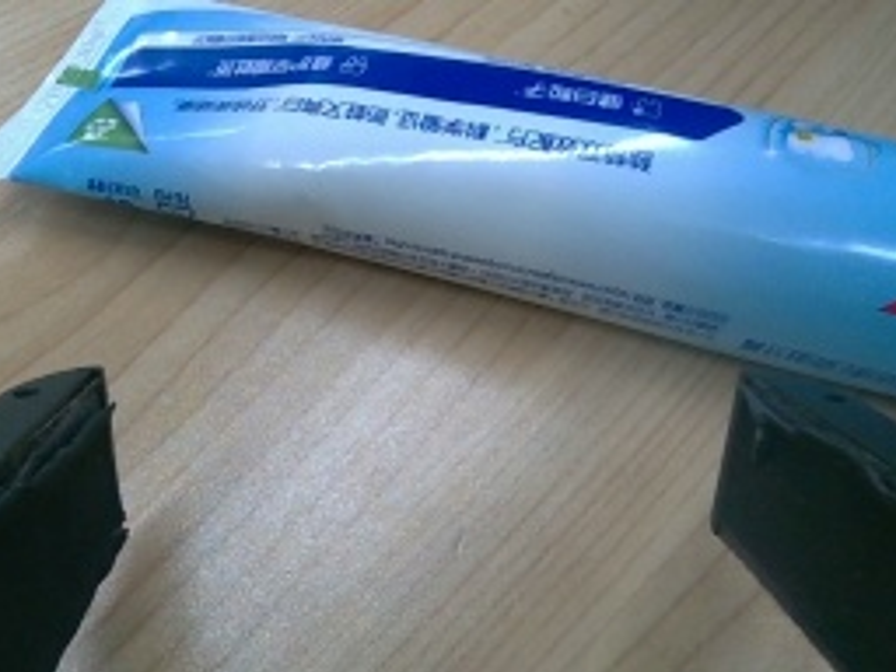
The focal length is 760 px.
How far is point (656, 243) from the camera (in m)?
0.11
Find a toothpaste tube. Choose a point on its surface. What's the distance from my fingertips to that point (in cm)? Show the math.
Where the fingertips would meet: pixel (438, 433), depth ≈ 11.2 cm
Toothpaste tube: pixel (887, 267), depth ≈ 10.7 cm
Ahead = object depth − fingertip depth = 10.7 − 11.2 = -0.5 cm
Right of the fingertips ≈ 6.4 cm
Down from the fingertips ≈ -2.4 cm
Straight-line distance = √(ahead² + right² + down²) = √((-0.5)² + 6.4² + (-2.4)²) = 6.9 cm
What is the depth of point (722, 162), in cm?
11.1
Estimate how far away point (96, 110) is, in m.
0.14
